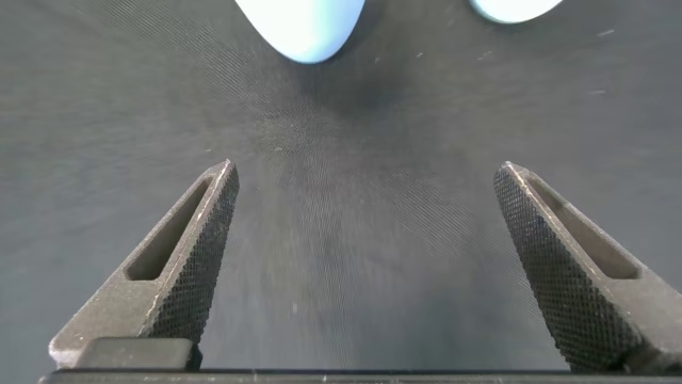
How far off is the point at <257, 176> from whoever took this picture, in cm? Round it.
23
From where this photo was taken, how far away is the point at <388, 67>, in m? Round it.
0.23
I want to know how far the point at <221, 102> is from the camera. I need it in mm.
231
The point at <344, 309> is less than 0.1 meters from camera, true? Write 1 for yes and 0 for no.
0
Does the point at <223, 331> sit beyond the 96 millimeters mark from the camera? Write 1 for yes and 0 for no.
1
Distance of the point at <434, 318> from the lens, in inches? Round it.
9
